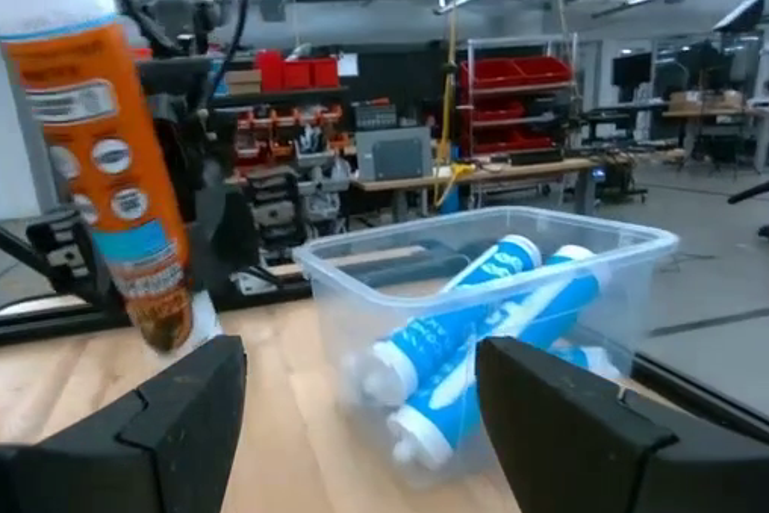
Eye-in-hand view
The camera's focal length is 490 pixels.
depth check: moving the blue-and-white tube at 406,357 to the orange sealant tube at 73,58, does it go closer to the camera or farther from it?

closer

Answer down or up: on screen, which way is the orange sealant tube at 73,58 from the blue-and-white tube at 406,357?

up

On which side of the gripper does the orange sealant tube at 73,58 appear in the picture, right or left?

left

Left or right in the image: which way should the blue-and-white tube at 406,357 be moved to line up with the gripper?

left

